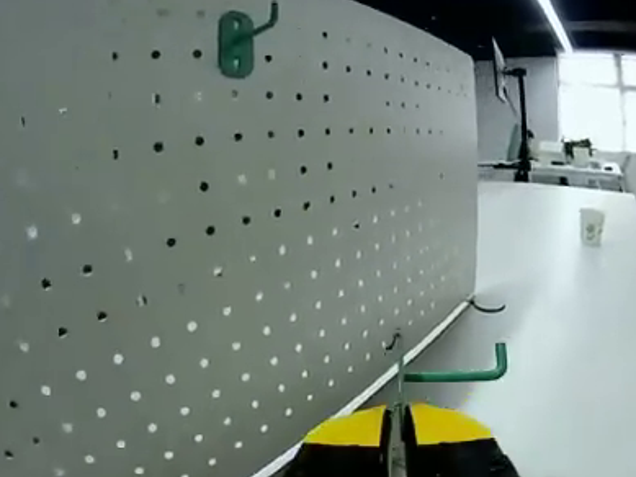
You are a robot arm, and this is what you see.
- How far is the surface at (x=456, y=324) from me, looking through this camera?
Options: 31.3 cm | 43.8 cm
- 43.8 cm
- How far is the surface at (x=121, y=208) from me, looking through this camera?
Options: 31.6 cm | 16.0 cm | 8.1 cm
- 16.0 cm
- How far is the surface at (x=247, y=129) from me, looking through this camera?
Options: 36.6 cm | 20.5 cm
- 20.5 cm
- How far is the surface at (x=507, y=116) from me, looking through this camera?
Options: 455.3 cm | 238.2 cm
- 455.3 cm
